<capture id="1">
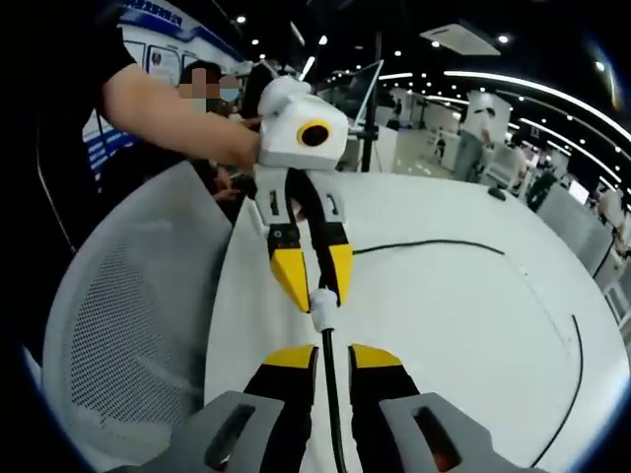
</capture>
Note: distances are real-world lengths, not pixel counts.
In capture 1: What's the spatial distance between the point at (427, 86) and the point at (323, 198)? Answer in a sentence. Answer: The point at (427, 86) and the point at (323, 198) sit about 6339mm from each other.
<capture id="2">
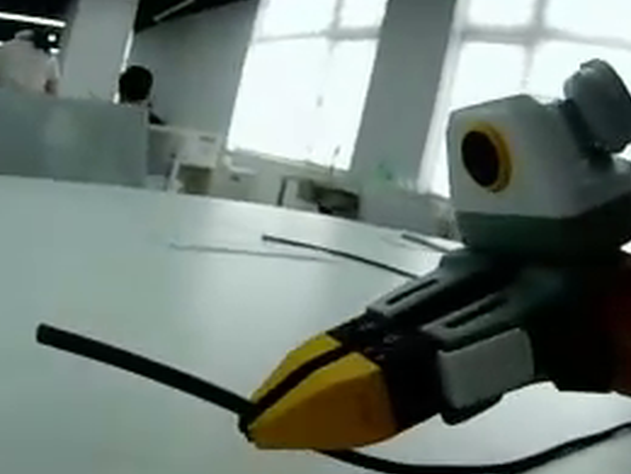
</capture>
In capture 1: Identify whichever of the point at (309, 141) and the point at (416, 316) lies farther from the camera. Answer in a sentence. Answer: For the point at (309, 141) versus the point at (416, 316), the deeper object is the point at (416, 316).
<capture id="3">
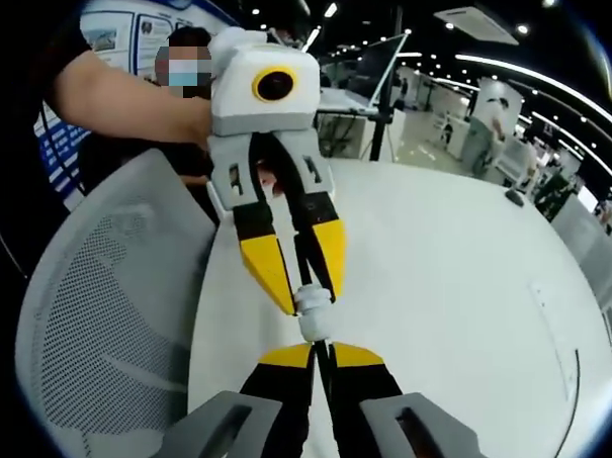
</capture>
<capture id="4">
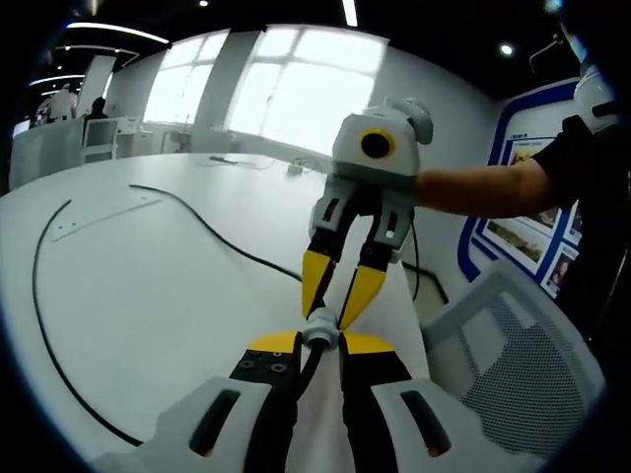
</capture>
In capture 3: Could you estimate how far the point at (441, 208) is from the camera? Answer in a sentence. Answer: The estimated depth of the point at (441, 208) from the camera is 410mm.
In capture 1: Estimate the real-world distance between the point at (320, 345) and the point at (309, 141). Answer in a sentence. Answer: In the real scene, the point at (320, 345) and the point at (309, 141) are separated by 207mm, point to point.
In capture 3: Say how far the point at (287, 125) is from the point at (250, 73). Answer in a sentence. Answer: distance from the point at (287, 125) to the point at (250, 73) is roughly 55mm
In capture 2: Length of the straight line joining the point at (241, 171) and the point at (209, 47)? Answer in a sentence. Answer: Taking depth into account, the point at (241, 171) and the point at (209, 47) are 2331mm apart.
